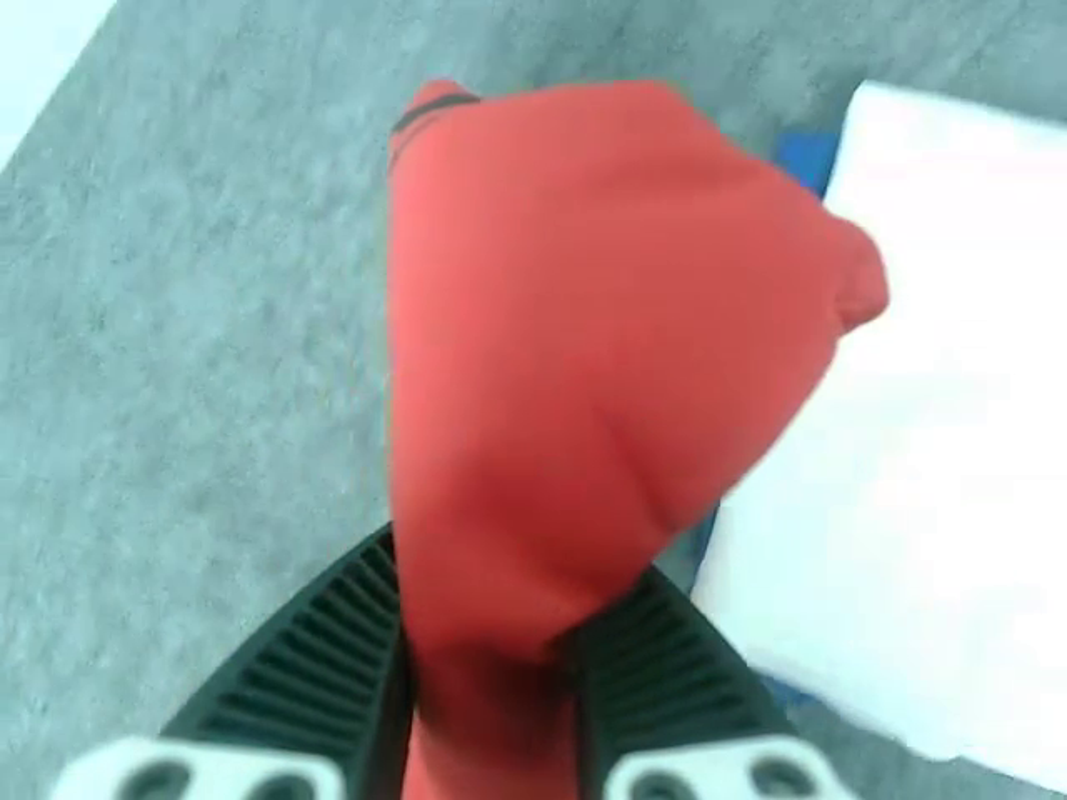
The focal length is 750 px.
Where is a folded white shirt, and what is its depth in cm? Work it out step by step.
Location: (917, 434)
Edge pixels: (880, 87), (880, 730)
Span in pixels = 730 − 87 = 643 px
True span ≈ 18.9 cm
Depth = focal length × true span ÷ span in pixels = 750 × 18.9 ÷ 643 = 22.0 cm
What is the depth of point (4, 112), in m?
0.33
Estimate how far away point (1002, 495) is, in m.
0.21
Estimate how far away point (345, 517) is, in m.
0.28
